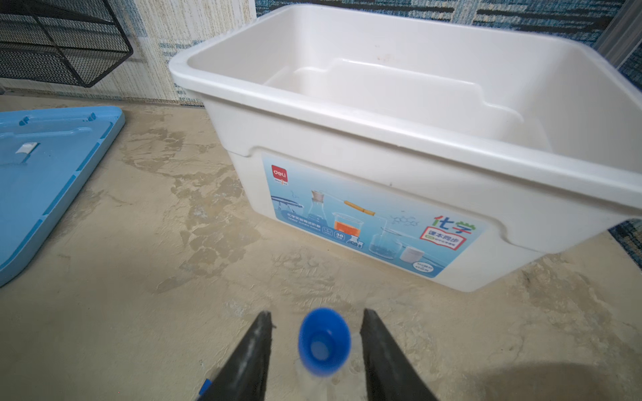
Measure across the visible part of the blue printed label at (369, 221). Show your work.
True size ≈ 18.1 cm
Edges: (269, 190), (463, 251)
Size in pixels = √((463 - 269)² + (251 - 190)²) = 203 px
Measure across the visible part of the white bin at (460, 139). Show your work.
True size ≈ 26.3 cm
Edges: (389, 263), (421, 20)
Size in pixels = √((421 - 389)² + (263 - 20)²) = 245 px
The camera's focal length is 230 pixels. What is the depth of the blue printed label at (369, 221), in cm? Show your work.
Depth = focal length · true size / size in pixels = 230 · 18.1 / 203 = 20.5 cm
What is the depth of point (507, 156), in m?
0.108
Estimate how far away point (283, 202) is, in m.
0.238
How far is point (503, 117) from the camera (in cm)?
27.8
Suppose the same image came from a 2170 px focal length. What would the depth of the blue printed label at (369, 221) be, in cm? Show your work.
Depth = focal length · true size / size in pixels = 2170 · 18.1 / 203 = 193.5 cm
